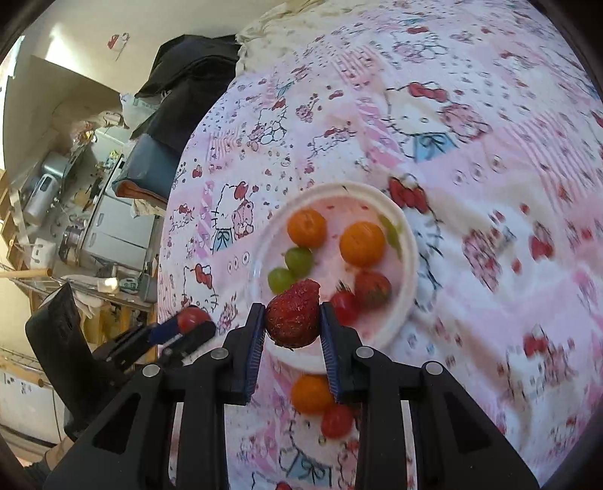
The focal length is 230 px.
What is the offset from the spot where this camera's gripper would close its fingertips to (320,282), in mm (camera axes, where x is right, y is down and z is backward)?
(30, -2, -119)

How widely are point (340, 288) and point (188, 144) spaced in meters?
0.488

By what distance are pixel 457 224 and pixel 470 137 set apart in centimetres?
9.5

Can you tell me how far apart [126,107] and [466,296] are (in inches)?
52.13

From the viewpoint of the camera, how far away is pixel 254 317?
10.3cm

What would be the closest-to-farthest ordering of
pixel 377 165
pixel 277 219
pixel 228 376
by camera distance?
pixel 228 376, pixel 377 165, pixel 277 219

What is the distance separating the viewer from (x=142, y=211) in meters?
0.804

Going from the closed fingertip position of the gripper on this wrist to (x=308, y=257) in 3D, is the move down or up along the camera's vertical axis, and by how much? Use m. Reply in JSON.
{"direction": "up", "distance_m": 0.029}

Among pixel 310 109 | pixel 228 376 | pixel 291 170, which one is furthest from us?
pixel 310 109

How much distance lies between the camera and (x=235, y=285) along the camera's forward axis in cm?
31.6

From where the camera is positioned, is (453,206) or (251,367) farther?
(453,206)

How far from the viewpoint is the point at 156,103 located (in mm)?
815

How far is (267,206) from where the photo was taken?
320mm

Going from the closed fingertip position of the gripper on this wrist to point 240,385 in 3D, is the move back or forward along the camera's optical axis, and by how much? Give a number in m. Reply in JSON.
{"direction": "back", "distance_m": 0.064}

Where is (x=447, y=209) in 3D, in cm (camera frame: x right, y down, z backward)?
(13.5, -3.6, -16.7)

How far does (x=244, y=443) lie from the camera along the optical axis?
19.8 centimetres

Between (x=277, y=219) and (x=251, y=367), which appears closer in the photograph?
(x=251, y=367)

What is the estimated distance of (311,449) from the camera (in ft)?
0.530

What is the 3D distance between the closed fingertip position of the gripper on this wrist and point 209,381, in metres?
0.072

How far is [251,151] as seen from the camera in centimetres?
39.6

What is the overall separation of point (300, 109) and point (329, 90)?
0.209ft

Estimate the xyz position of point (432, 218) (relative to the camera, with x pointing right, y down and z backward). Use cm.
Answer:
(12.6, -2.8, -17.9)

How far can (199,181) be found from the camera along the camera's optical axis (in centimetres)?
44.8

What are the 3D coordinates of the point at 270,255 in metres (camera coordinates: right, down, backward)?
(-0.028, 0.006, -0.291)

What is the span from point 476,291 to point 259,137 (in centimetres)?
41.4

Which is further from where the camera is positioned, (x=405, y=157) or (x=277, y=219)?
(x=277, y=219)

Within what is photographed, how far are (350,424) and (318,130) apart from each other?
368 mm
